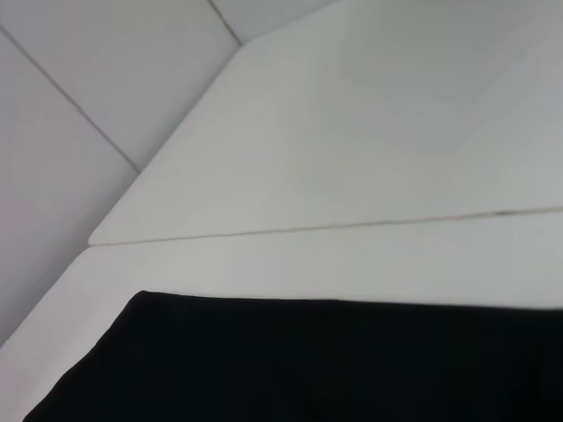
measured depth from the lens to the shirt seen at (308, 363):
418 millimetres
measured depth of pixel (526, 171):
444 millimetres
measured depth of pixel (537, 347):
322 millimetres
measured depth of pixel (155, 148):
1068 millimetres
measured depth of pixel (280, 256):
557 millimetres
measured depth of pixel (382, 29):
832 millimetres
